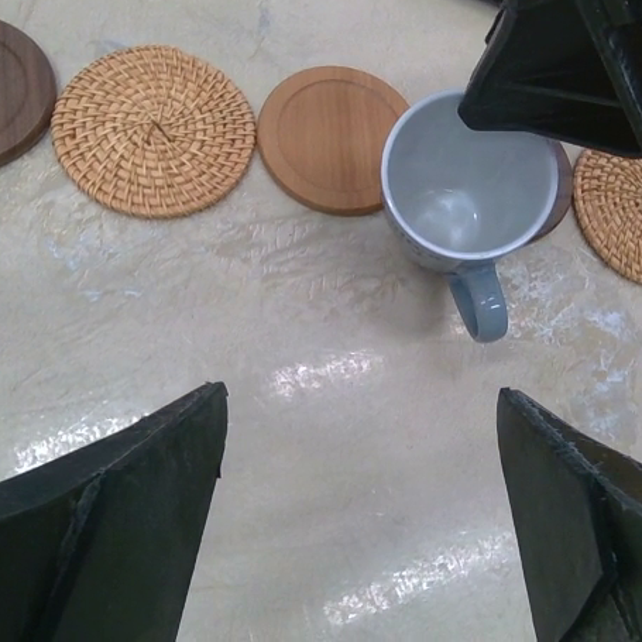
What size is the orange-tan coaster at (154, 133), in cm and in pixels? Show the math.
Actual size ≈ 9.9 cm
Opposite edges: (65, 89), (240, 176)
Apparent size = √((240 - 65)² + (176 - 89)²) = 195 px
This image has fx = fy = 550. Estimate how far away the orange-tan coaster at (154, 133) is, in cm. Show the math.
Distance = focal length × actual size / apparent size = 550 × 9.9 / 195 = 27.9 cm
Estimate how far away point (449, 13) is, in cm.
34.5
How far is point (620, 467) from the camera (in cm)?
9.0
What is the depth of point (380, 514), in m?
0.26
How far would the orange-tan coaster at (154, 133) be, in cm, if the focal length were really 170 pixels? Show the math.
Distance = focal length × actual size / apparent size = 170 × 9.9 / 195 = 8.6 cm
